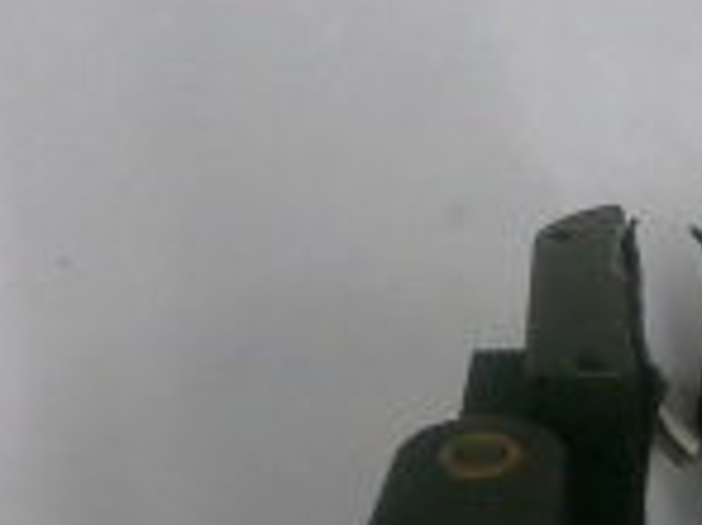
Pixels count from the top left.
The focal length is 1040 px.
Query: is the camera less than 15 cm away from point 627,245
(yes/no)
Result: Yes
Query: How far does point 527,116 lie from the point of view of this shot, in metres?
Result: 0.13 m
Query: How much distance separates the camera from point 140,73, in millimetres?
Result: 146 mm
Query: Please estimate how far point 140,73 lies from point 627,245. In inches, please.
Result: 3 in
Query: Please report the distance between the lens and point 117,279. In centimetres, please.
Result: 14 cm
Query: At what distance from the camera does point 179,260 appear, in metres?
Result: 0.14 m
